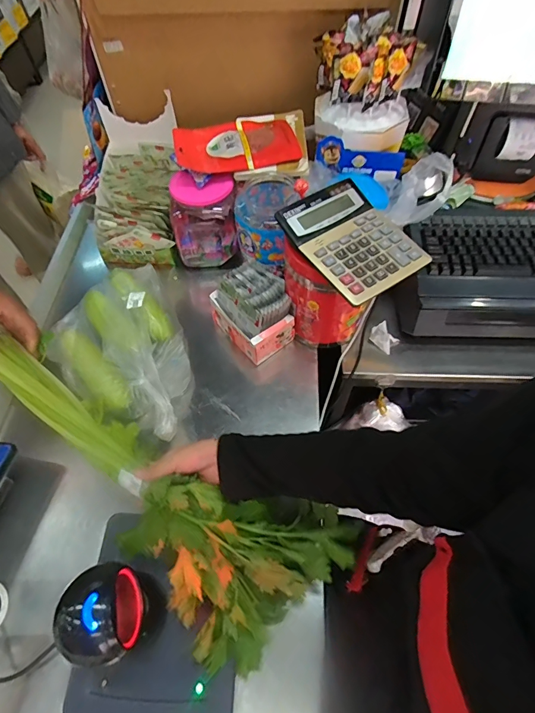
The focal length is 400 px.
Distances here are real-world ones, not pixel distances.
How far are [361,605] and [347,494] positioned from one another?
0.148 meters

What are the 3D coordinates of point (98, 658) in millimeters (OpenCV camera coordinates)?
(-172, 307, 404)

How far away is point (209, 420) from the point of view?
0.662 meters

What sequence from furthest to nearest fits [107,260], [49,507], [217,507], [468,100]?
[107,260], [468,100], [49,507], [217,507]

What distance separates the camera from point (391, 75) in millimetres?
647

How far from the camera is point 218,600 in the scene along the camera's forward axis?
1.526ft

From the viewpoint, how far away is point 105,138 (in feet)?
2.826

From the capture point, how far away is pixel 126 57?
30.00 inches

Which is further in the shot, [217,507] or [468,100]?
[468,100]

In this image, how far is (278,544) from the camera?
0.484 meters

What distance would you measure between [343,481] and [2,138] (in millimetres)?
1217

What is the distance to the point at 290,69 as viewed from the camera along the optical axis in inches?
29.17

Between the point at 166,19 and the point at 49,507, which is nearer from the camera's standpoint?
the point at 49,507

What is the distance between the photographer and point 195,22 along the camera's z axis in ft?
2.307

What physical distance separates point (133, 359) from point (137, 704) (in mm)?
443

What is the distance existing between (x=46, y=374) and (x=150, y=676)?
0.444 meters

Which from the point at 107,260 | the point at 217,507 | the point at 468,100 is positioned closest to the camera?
the point at 217,507

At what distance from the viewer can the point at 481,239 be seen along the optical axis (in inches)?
26.77

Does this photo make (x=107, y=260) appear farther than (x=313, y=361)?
Yes

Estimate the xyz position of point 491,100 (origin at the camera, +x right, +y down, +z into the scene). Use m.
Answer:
(0.366, -0.418, 0.648)

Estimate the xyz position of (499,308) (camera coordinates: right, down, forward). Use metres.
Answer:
(0.382, -0.080, 0.655)

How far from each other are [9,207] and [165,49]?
686 mm

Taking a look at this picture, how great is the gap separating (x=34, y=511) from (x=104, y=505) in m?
0.103
